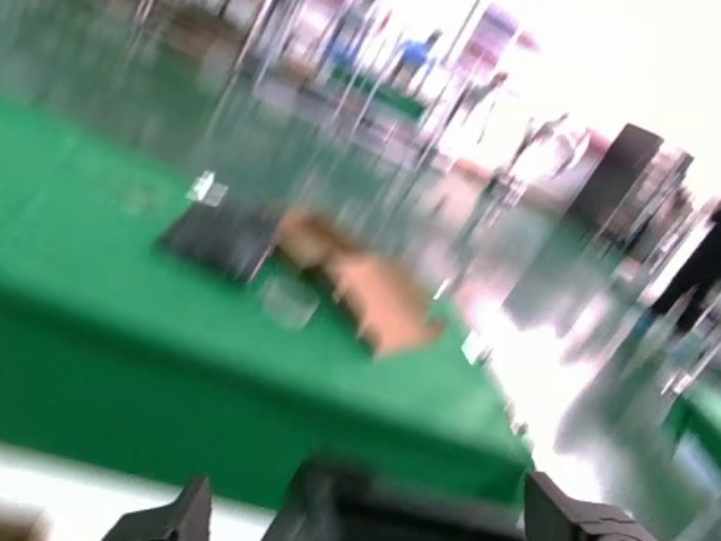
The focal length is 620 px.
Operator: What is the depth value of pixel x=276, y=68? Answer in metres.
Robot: 7.20
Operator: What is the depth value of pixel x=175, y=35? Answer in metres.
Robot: 6.84
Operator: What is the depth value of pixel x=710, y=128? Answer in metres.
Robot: 7.45
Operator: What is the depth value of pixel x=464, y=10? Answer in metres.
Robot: 7.21
